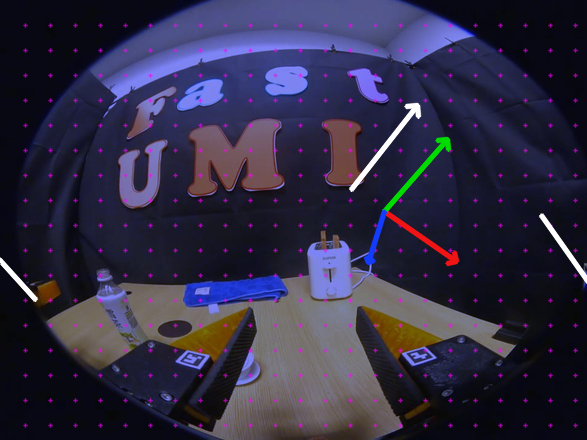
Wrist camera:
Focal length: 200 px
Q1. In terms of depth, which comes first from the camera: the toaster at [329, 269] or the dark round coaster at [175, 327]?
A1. The dark round coaster.

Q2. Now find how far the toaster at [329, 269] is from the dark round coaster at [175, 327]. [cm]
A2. About 46.1 cm.

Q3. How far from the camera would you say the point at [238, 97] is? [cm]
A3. About 68.8 cm.

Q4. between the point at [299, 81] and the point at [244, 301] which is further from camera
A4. The point at [299, 81].

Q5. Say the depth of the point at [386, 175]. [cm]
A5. About 82.1 cm.

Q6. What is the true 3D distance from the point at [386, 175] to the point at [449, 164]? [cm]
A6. About 34.2 cm.

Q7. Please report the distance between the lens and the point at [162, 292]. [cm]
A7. About 59.0 cm.

